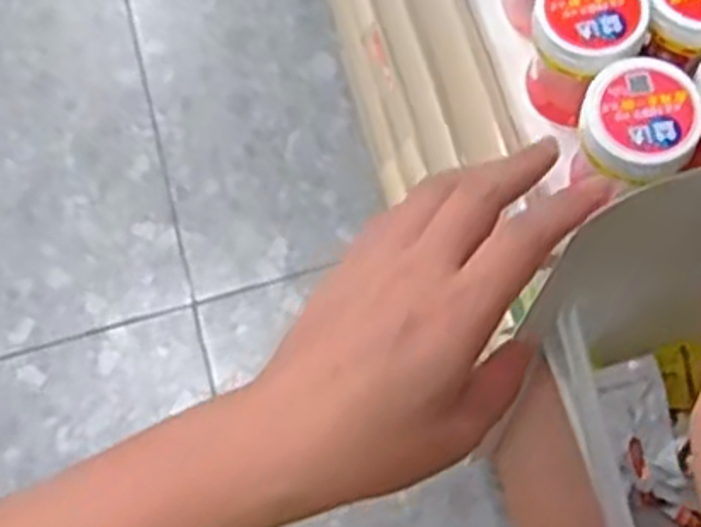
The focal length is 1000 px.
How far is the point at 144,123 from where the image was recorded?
1.508 m

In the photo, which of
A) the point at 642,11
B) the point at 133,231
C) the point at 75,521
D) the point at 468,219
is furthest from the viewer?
the point at 133,231

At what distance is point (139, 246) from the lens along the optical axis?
144.1cm

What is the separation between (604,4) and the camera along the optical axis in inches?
18.02

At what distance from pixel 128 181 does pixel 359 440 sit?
1.180 m

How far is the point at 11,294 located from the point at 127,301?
0.518ft

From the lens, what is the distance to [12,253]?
4.729ft

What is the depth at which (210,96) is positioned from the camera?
4.940ft

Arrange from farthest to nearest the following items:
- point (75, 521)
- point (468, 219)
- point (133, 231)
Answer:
1. point (133, 231)
2. point (468, 219)
3. point (75, 521)

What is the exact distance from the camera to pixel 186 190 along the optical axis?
1.459 metres

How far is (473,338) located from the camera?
13.77 inches

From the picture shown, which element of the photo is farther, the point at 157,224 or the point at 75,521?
the point at 157,224

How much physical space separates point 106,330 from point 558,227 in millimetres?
1114

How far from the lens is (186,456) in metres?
0.334

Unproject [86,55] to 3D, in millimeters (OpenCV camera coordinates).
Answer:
(-407, -323, 1562)

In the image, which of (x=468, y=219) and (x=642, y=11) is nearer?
(x=468, y=219)

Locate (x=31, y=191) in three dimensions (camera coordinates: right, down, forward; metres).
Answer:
(-0.455, -0.105, 1.473)

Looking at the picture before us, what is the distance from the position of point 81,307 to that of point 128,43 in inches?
17.09

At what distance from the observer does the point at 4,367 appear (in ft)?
4.532

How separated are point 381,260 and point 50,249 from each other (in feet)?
3.789

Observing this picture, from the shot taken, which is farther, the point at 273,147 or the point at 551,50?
the point at 273,147

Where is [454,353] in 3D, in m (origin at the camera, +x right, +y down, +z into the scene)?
(0.036, 0.031, 0.346)

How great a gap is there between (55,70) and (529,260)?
1.339 metres
